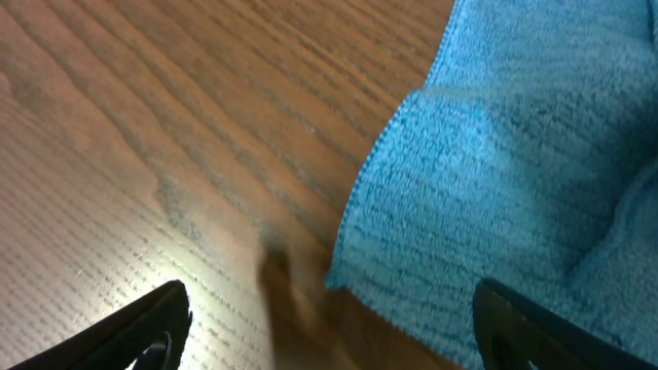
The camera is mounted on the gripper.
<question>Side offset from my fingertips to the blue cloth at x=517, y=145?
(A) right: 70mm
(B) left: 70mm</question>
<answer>A</answer>
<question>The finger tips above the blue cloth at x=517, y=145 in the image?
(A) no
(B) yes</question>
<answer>A</answer>
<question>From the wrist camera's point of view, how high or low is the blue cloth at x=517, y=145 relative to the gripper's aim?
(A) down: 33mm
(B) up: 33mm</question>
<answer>B</answer>
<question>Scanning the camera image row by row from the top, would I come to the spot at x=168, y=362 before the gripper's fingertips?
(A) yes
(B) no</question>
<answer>B</answer>
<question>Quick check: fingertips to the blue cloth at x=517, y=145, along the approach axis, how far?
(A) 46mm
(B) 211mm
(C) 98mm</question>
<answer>A</answer>
